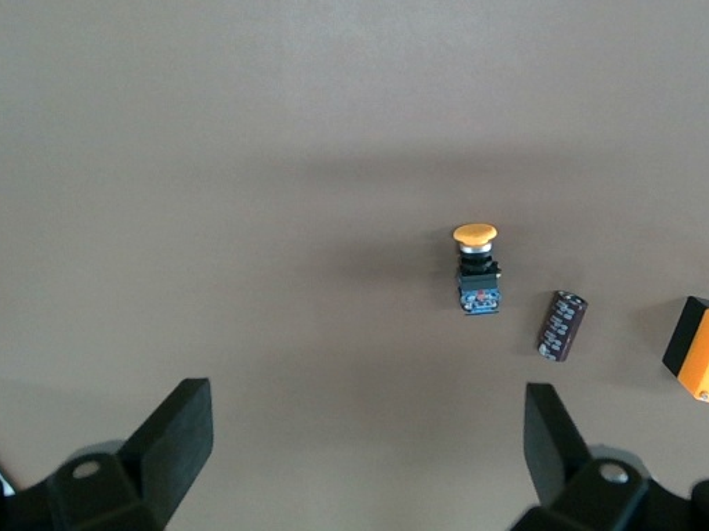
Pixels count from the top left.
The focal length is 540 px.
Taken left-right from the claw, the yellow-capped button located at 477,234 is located 75 mm right.
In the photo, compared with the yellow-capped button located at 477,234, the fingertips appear lower.
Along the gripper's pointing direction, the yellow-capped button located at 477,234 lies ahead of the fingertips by 314 mm.
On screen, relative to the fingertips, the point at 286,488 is lower.
